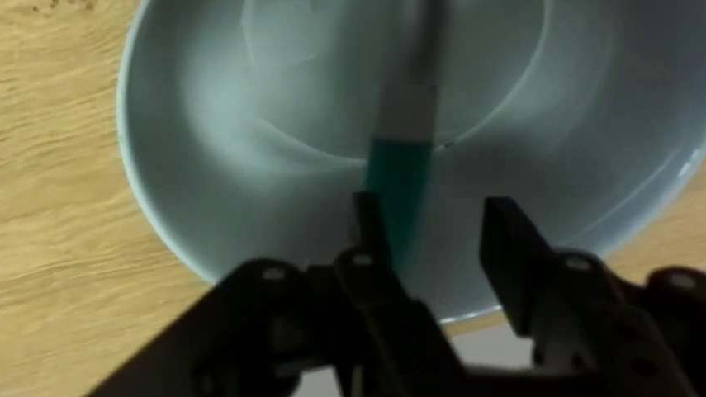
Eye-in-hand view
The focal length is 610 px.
### Estimate the real-world distance between pixel (329, 177) and pixel (11, 308).
approximately 7.4 inches

### Find which of pixel (603, 334) and pixel (11, 308) lies farther from the camera.
pixel (11, 308)

### Depth ordering question: pixel (585, 181) in front of pixel (560, 307) relative to the camera? Yes or no?
no

### please estimate depth for pixel (414, 91)
approximately 9.7 inches

